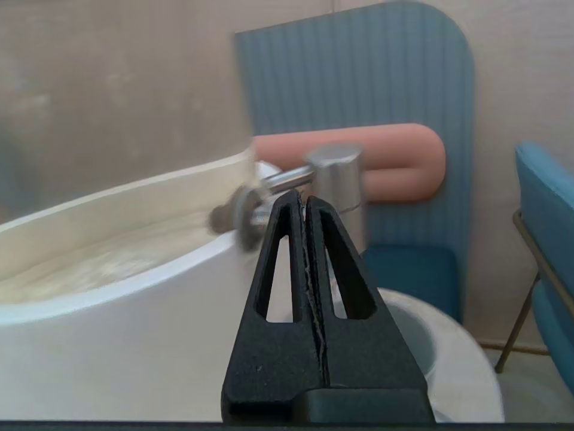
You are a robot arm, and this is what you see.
What's the depth of pixel (x=421, y=142) in this frame? Answer in a sentence.
Answer:
The camera sees pixel (x=421, y=142) at a depth of 102.8 centimeters.
Find the distance between pixel (x=335, y=70) and the camera. Answer in a sentence.
Answer:
The z-distance from the camera to pixel (x=335, y=70) is 104.8 centimeters.
depth check: pixel (x=471, y=155) vs pixel (x=573, y=318), which is farther
Answer in a sentence.
Answer:
Of pixel (x=471, y=155) and pixel (x=573, y=318), the more remote from the camera is pixel (x=471, y=155).
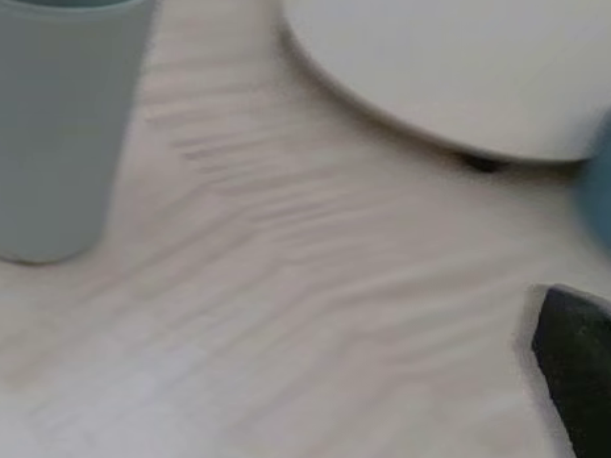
What's the depth of pixel (x=381, y=50) in this frame? Answer in a sentence.
Answer:
The camera sees pixel (x=381, y=50) at a depth of 44.2 centimeters.
Find the distance between pixel (x=591, y=173) and the camera. Answer in a sentence.
Answer:
The z-distance from the camera to pixel (x=591, y=173) is 45.2 centimeters.
depth check: pixel (x=252, y=194) vs pixel (x=437, y=367), which is farther
Answer in a sentence.
Answer:
Of pixel (x=252, y=194) and pixel (x=437, y=367), the more remote from the camera is pixel (x=252, y=194).
